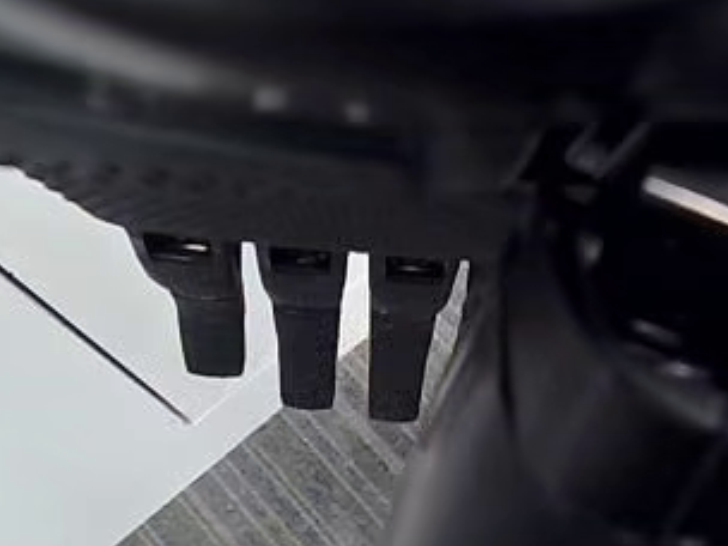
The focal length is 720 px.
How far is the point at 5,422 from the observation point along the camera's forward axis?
408 mm

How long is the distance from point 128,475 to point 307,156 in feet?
1.783

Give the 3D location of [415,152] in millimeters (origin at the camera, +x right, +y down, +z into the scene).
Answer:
(4, -9, 56)

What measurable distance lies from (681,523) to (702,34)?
0.031 m

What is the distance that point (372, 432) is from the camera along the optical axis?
25.01 inches

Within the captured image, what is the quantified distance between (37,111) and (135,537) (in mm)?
634

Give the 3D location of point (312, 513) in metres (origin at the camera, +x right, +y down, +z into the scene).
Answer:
(-0.047, 0.208, 0.612)

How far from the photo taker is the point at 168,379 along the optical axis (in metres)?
0.496

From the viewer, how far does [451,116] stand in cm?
5.3

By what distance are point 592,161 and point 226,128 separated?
26 mm

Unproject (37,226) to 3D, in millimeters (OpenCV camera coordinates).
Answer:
(-140, -18, 336)

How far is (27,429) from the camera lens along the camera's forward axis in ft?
1.404

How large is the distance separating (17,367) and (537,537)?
1.278ft

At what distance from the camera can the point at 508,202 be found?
6.0 centimetres

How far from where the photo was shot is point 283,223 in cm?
7.7

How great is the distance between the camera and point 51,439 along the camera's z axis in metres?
0.449

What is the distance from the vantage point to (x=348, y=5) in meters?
0.049

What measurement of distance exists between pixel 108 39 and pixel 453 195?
2.7 cm
